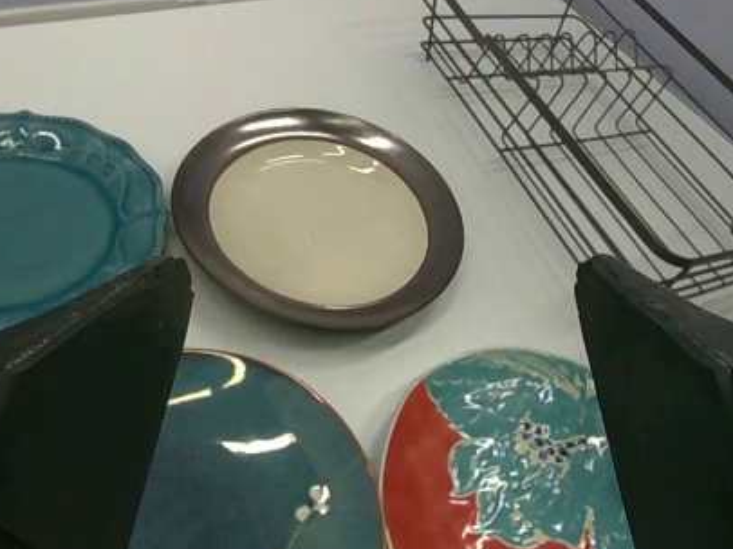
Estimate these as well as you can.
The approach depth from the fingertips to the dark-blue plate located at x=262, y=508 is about 2.4 centimeters.
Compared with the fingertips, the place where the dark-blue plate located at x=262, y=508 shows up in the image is lower.
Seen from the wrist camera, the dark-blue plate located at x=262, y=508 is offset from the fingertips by 7.6 centimeters to the left.
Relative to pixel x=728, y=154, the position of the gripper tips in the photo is lower.
